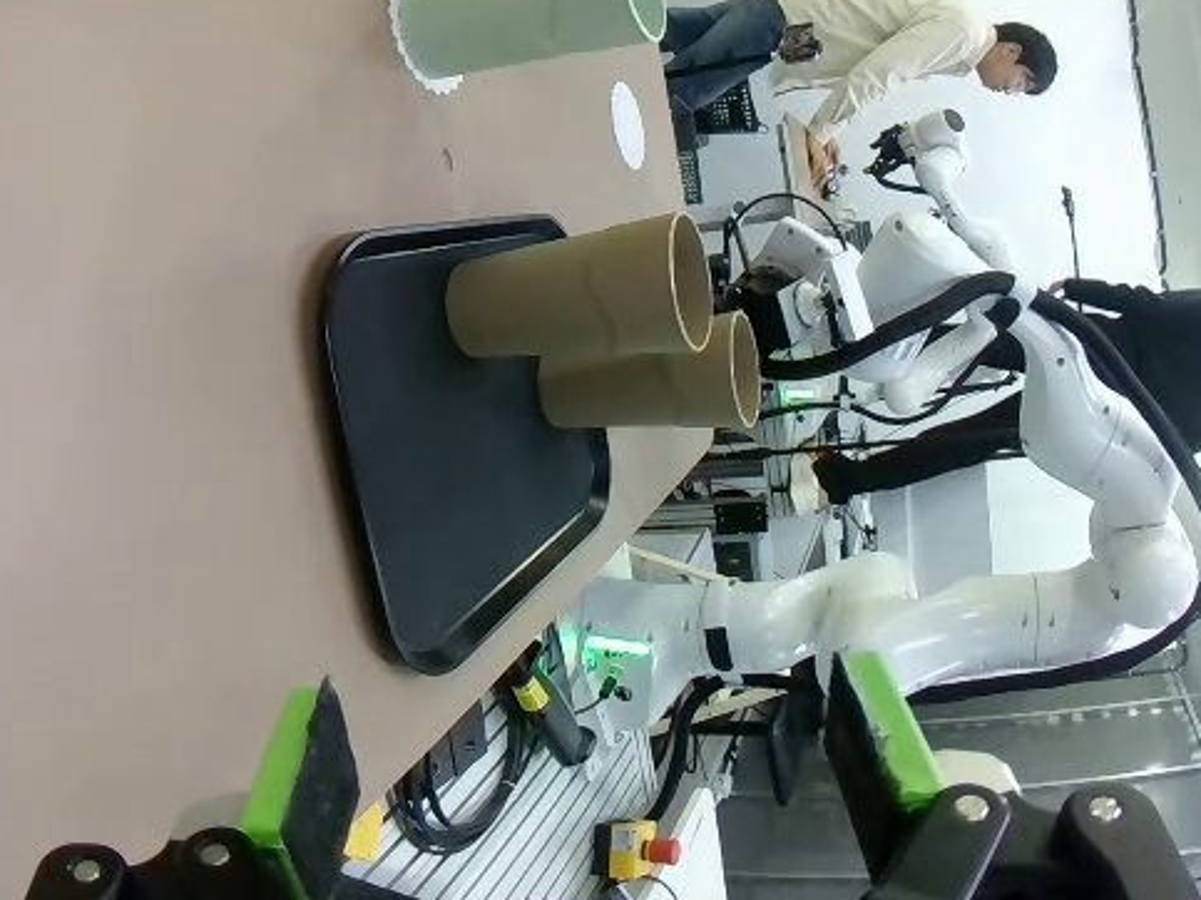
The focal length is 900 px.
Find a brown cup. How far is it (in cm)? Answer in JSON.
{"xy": [617, 289], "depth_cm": 52.0}
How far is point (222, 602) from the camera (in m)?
0.38
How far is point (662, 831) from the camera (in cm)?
116.0
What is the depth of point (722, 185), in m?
2.98
